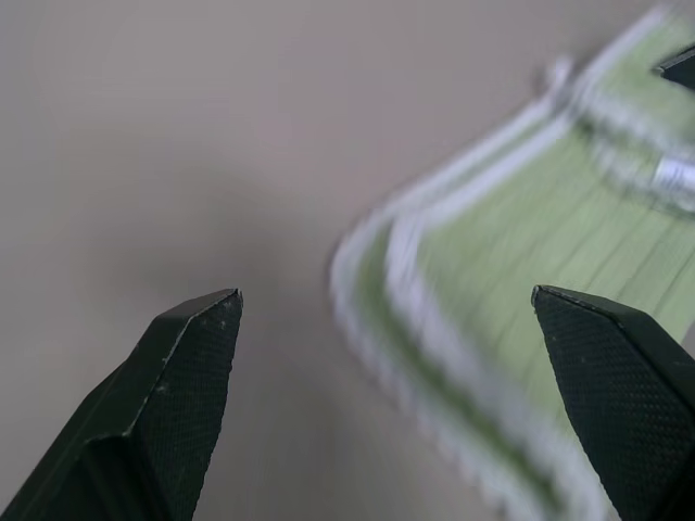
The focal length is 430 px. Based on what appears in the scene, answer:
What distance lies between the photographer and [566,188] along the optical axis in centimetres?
19.1

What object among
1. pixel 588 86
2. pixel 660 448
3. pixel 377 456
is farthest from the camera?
pixel 588 86

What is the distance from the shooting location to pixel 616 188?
20.0 cm

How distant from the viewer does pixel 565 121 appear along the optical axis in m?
0.216

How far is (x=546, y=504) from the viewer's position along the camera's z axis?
0.401ft

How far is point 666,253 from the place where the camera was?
0.621 ft

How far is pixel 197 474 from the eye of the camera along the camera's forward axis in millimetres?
72

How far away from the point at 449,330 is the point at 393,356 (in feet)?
0.071

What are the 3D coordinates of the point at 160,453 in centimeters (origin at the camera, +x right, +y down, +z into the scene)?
(-2.7, 2.8, 6.1)

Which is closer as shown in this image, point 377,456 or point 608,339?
point 608,339

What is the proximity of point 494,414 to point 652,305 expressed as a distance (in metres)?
0.092

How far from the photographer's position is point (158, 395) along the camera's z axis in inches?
2.42

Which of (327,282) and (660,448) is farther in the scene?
(327,282)

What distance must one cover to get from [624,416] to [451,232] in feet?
0.326

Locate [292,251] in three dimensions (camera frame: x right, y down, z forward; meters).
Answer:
(-0.019, -0.004, 0.147)

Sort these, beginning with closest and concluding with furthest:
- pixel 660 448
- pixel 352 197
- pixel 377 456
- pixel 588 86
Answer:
1. pixel 660 448
2. pixel 377 456
3. pixel 352 197
4. pixel 588 86

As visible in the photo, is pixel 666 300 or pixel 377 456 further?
pixel 666 300

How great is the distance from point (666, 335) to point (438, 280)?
0.082m

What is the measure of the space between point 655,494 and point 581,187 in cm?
16.1

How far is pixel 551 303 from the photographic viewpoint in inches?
3.71

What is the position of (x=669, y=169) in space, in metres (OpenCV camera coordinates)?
(0.156, -0.045, 0.205)

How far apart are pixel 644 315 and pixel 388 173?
0.119 metres

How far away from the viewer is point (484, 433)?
129 mm
